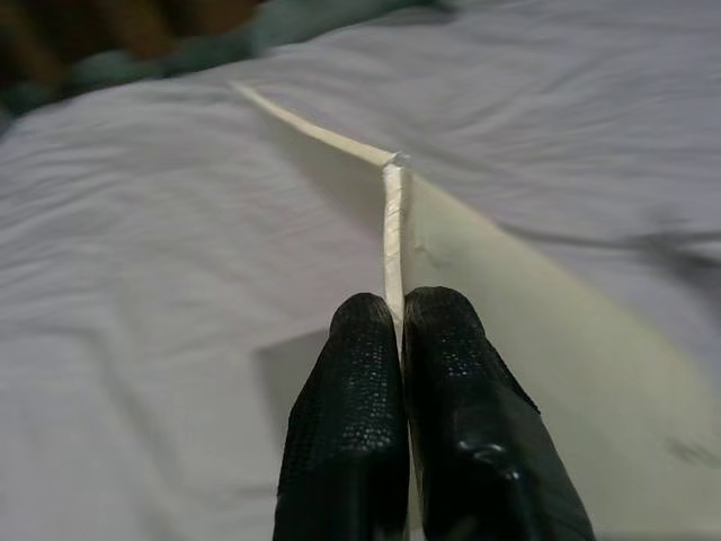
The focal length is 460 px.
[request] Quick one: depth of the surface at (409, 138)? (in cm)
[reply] Depth: 59cm.
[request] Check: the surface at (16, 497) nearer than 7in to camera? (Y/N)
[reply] N.
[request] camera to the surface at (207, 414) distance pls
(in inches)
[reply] Looks like 15in.
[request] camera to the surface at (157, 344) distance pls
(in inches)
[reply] It's roughly 17in from the lens.
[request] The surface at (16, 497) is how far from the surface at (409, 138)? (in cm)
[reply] ~53cm
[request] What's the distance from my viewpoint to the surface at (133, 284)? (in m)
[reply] Depth: 0.50m.
